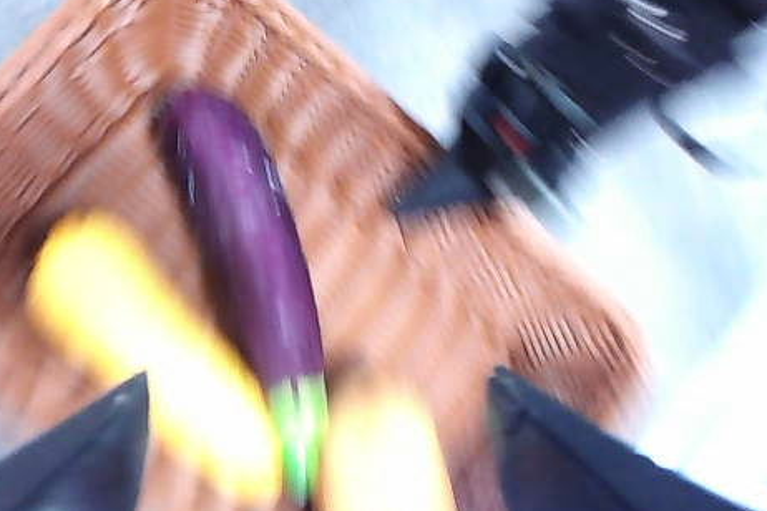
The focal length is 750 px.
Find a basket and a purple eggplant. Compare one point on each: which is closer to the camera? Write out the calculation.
Basket: at (445, 296), depth: about 40.8 cm
Purple eggplant: at (216, 151), depth: about 34.4 cm
Compare the depths: 34.4 < 40.8
Answer: purple eggplant
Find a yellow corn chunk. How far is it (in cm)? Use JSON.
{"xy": [150, 329], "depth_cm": 31.1}
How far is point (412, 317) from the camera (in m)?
0.396
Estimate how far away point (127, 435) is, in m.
0.095
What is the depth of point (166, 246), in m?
0.358
